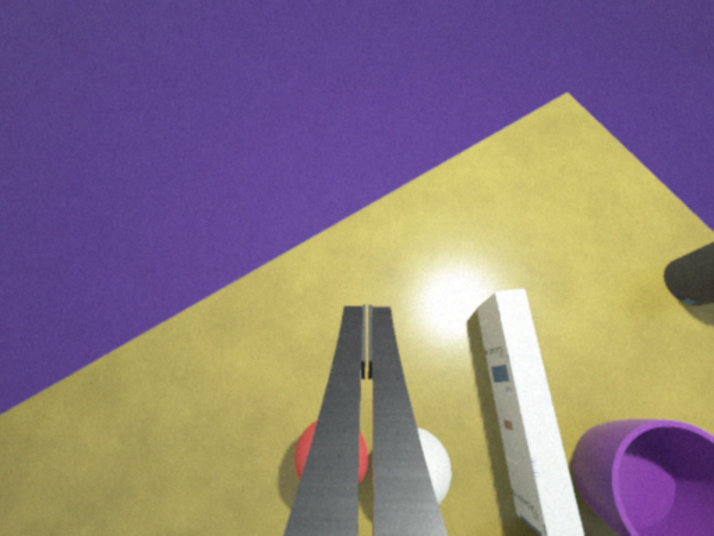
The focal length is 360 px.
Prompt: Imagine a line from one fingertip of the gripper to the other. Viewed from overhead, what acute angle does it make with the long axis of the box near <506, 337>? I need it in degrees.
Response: approx. 84 degrees

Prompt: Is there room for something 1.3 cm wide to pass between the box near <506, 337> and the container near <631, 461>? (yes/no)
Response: yes

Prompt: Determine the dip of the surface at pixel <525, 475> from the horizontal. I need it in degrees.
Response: approx. 90 degrees

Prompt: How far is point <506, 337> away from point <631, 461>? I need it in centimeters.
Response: approx. 17.1 cm

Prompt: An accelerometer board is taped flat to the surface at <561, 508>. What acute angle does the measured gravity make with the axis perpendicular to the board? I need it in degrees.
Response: approx. 0 degrees

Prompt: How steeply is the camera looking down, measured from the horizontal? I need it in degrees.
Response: approx. 71 degrees

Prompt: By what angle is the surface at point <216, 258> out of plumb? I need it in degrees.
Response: approx. 90 degrees

